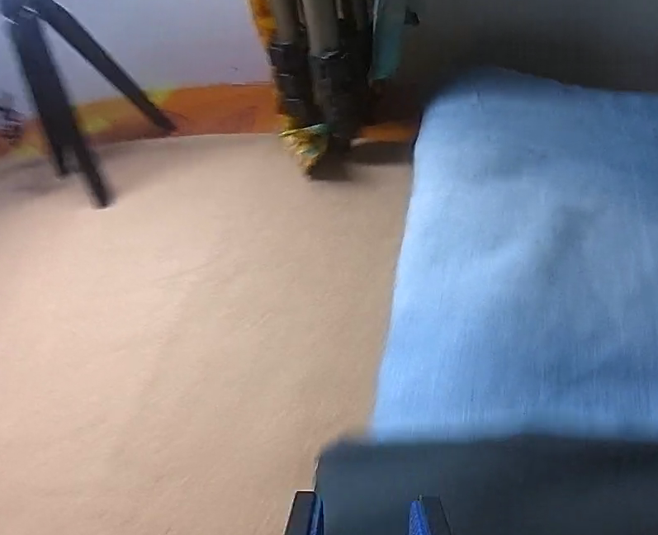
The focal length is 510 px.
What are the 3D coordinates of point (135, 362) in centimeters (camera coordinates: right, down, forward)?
(-10.4, 4.7, 25.4)

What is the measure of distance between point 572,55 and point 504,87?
69mm

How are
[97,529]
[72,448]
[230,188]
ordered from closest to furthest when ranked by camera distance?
[97,529]
[72,448]
[230,188]

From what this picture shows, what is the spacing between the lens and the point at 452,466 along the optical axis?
15.0 cm

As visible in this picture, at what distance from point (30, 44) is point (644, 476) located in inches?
15.71

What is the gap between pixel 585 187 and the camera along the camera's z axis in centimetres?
23.1

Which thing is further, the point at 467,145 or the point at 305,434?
the point at 467,145

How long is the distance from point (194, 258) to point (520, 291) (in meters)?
0.184

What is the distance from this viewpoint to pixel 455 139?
0.262 metres

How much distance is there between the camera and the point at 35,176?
401 mm

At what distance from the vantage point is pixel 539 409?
0.525 ft

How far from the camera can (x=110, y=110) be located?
43.3 cm

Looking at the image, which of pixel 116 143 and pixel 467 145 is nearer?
pixel 467 145

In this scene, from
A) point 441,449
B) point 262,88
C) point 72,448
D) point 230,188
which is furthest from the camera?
point 262,88

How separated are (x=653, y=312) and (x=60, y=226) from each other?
37.9cm

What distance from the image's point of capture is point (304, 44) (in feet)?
0.960

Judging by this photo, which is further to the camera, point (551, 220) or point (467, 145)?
point (467, 145)

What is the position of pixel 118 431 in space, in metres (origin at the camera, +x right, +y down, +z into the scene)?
(-0.107, 0.078, 0.229)

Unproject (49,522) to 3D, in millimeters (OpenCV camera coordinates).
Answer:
(-145, 120, 203)

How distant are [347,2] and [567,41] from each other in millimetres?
149

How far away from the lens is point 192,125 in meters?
0.381

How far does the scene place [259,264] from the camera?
0.278m

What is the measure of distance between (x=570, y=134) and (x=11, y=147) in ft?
1.689
